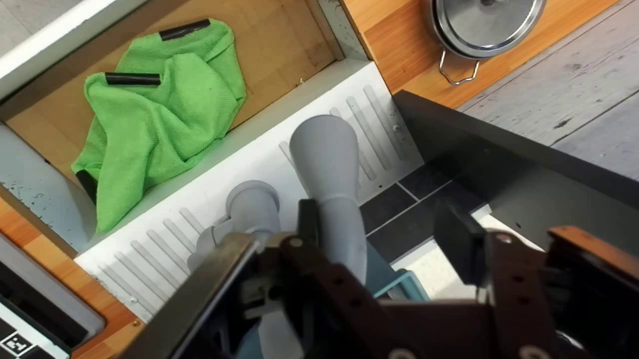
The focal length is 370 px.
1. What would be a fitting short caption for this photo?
Robot gripper above a toy kitchen
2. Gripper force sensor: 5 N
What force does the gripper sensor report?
5 N
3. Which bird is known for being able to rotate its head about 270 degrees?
The owl
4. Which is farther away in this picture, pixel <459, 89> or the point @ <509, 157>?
pixel <459, 89>
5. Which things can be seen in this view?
A green cloth with black strips, a metal pot, a grey faucet-like fixture, a wooden countertop and dark gripper parts are in view.
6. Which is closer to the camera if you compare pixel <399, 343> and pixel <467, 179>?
pixel <399, 343>
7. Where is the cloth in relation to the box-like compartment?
The cloth is lying inside the open compartment at the upper left.
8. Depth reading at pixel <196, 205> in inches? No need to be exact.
approximately 14 in
